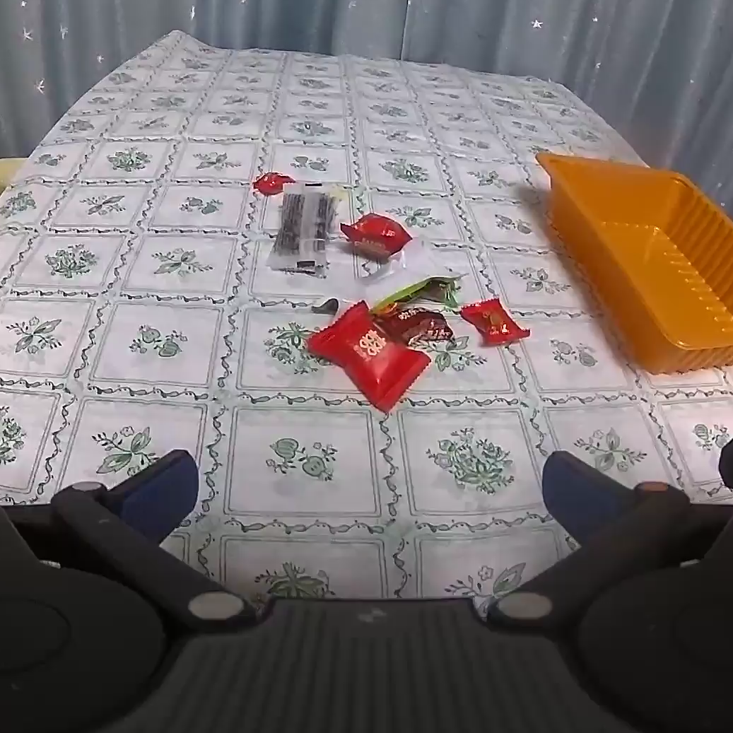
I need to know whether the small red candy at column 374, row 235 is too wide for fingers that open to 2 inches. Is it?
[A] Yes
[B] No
[B] No
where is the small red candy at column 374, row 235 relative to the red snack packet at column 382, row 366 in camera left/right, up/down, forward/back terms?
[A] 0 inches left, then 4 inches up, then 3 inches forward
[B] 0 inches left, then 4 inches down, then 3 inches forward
[A] 0 inches left, then 4 inches up, then 3 inches forward
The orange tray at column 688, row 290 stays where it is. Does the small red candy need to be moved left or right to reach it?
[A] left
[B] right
[B] right
